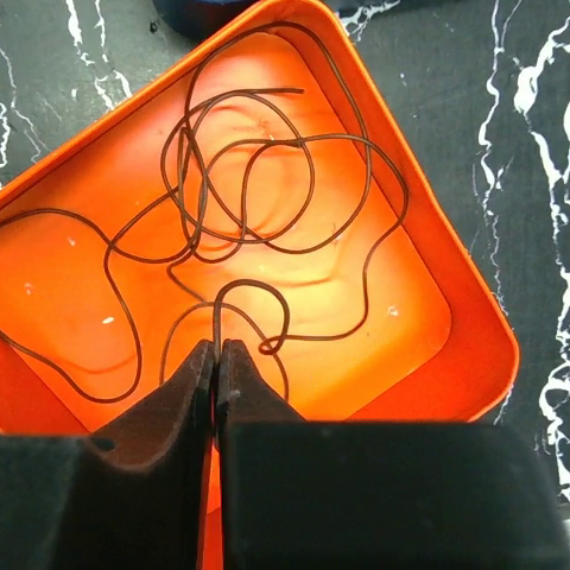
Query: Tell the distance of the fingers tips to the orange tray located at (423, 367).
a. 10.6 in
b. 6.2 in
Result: b. 6.2 in
